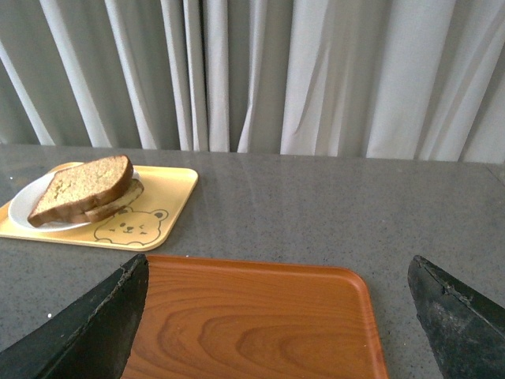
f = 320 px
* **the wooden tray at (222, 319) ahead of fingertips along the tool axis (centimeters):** 15.7
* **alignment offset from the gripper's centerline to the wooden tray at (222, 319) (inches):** left 1.7; down 9.0
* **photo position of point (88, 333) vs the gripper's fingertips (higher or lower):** lower
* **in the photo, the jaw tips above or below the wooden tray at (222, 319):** above
